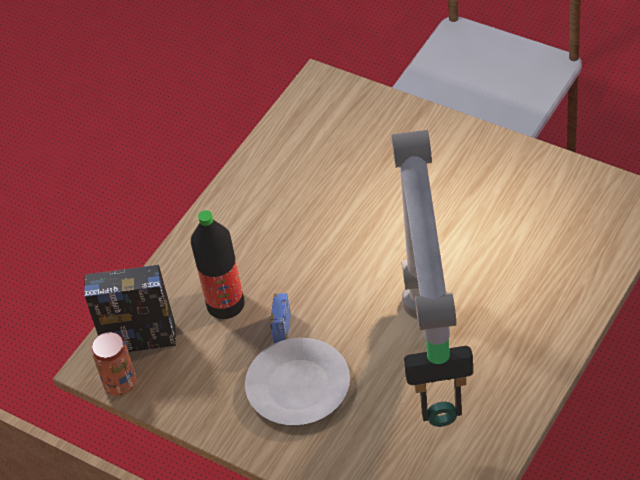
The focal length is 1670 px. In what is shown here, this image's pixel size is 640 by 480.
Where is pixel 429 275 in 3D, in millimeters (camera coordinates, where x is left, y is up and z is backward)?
(-207, -67, -3158)

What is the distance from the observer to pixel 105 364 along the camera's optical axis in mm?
3554

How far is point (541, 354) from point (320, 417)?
501mm

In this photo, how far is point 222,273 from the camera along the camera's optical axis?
3635 mm

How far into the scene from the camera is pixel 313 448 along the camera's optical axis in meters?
3.518

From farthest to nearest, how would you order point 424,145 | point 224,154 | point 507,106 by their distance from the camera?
point 224,154
point 507,106
point 424,145

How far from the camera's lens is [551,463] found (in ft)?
14.401

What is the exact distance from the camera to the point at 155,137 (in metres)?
5.280

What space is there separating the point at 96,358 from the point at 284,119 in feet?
2.902

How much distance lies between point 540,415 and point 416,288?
0.386 meters

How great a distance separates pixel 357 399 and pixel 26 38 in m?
2.525

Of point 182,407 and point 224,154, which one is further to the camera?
point 224,154

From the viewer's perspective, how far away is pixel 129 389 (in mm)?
3643

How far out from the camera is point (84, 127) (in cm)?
533.8

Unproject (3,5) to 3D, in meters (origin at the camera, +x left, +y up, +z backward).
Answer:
(1.091, 0.808, -5.748)

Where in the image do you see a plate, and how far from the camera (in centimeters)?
(297, 381), 362.6 centimeters

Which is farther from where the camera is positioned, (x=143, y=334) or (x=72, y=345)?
(x=72, y=345)

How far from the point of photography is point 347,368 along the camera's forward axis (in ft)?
11.865
